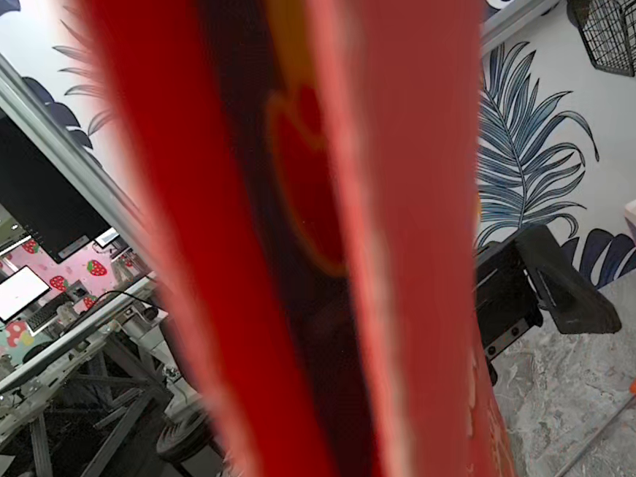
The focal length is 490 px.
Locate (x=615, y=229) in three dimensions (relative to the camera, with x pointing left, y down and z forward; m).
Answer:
(-0.482, -0.019, 0.722)

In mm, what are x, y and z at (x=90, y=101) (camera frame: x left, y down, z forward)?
(287, -161, 766)

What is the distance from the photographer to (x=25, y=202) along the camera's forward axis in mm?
922

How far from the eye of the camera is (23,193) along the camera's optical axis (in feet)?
3.02

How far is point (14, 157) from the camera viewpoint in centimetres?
91.4

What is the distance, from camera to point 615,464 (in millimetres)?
452

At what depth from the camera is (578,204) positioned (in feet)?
2.36

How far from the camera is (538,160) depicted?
70.7cm

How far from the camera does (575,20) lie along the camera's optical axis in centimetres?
63.6

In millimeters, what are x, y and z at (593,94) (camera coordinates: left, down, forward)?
(-394, -196, 664)

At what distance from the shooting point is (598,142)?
0.68 metres

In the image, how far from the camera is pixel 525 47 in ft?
2.17
